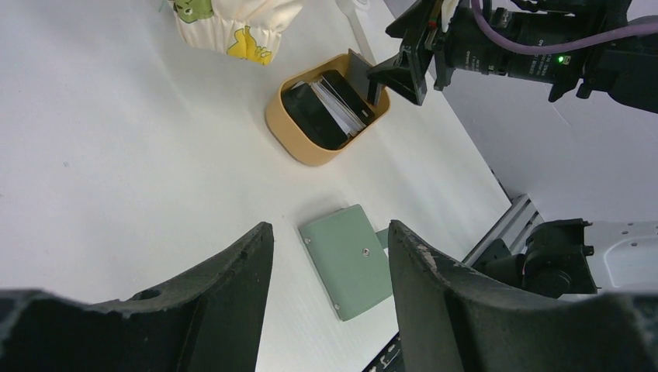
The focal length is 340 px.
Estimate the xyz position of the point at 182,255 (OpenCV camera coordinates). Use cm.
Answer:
(-12.7, 5.7, 27.8)

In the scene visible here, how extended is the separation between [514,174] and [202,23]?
67.9 centimetres

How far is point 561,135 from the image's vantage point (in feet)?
2.067

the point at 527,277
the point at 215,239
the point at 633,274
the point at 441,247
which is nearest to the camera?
the point at 215,239

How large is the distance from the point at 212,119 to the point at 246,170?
0.209 feet

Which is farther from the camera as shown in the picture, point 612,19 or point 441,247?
point 441,247

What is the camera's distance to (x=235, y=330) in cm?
9.1

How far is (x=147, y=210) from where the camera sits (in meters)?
0.277

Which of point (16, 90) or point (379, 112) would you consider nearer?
point (16, 90)

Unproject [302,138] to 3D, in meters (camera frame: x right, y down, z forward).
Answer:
(-0.034, -0.051, 0.355)

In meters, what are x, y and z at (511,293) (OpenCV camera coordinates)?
(0.038, 0.023, 0.072)

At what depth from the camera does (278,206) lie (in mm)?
350

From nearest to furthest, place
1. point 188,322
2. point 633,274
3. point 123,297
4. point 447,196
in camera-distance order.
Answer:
1. point 188,322
2. point 123,297
3. point 633,274
4. point 447,196

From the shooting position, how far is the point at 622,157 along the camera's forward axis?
58.1 centimetres

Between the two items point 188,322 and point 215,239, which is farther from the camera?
point 215,239

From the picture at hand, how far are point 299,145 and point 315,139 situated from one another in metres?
0.026

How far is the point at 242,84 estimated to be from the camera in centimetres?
39.0

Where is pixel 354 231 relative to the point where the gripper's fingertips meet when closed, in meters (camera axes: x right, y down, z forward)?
(0.024, 0.030, 0.218)

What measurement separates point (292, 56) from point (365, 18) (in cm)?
19.6

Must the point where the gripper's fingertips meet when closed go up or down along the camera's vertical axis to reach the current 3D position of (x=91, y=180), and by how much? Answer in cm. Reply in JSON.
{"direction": "up", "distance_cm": 2.3}

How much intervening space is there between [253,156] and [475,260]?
361 mm

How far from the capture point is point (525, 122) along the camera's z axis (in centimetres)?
66.2

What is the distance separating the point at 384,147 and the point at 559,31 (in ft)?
0.841

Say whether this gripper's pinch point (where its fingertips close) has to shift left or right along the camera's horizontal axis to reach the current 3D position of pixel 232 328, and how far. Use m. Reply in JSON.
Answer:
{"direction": "left", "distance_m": 0.025}

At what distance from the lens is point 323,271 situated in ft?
1.112

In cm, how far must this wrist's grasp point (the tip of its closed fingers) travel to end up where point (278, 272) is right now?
19.0

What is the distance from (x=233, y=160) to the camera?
342 mm
